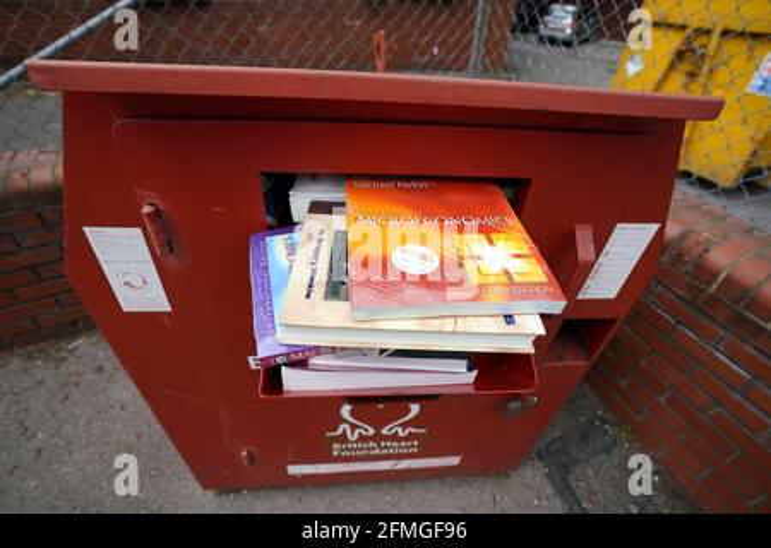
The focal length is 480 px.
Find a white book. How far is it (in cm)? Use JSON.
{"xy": [365, 379], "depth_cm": 65.3}
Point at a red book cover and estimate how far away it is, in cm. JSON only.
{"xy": [441, 252], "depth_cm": 55.1}
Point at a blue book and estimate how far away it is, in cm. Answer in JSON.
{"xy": [273, 295], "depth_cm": 57.7}
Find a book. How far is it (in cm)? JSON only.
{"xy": [333, 305], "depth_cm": 52.9}
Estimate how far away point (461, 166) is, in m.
0.607
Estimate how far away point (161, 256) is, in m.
0.652
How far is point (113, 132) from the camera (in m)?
0.559
